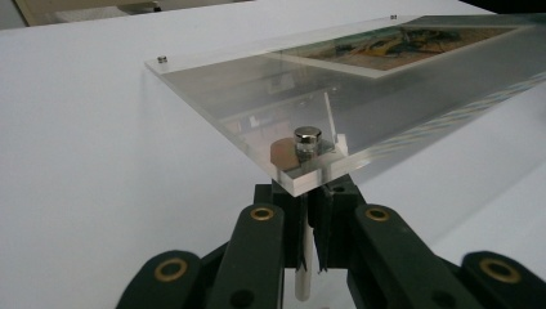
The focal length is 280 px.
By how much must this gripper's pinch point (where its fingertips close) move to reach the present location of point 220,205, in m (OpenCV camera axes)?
(-0.039, 0.022, 0.044)

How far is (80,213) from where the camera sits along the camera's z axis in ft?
0.486

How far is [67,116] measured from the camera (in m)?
0.203

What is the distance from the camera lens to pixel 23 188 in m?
0.157

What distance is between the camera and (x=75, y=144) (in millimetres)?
183

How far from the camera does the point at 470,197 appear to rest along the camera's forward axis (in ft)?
0.559

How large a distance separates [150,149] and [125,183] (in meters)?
0.030

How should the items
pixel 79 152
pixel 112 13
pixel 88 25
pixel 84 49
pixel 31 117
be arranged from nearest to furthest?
pixel 79 152, pixel 31 117, pixel 84 49, pixel 88 25, pixel 112 13

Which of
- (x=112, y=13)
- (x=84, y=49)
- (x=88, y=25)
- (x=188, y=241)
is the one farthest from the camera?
(x=112, y=13)

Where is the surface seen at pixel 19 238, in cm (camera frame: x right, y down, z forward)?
(-12.4, 4.2, 13.6)

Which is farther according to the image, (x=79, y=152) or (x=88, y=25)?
(x=88, y=25)

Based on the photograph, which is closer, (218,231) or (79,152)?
(218,231)

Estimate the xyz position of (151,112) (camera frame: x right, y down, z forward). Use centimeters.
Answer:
(-9.2, -3.2, 21.3)

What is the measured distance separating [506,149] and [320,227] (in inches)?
8.00

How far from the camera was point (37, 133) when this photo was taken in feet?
0.620

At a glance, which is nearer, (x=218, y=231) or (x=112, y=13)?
(x=218, y=231)

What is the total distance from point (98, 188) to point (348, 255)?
0.481ft

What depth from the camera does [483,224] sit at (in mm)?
156

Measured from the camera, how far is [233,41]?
30.8 cm

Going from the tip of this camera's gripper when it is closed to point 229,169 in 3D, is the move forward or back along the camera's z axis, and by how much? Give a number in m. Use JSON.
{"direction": "forward", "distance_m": 0.064}

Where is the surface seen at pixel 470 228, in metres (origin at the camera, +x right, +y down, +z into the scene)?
(0.111, 0.042, 0.154)

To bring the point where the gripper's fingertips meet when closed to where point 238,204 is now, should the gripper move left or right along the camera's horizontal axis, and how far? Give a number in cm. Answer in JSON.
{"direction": "left", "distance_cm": 2.9}

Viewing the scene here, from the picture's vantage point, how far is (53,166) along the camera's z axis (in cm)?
16.9

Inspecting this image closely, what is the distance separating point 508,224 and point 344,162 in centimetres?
14.1

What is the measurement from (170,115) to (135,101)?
36 millimetres

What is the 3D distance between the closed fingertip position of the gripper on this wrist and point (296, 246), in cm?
3.6
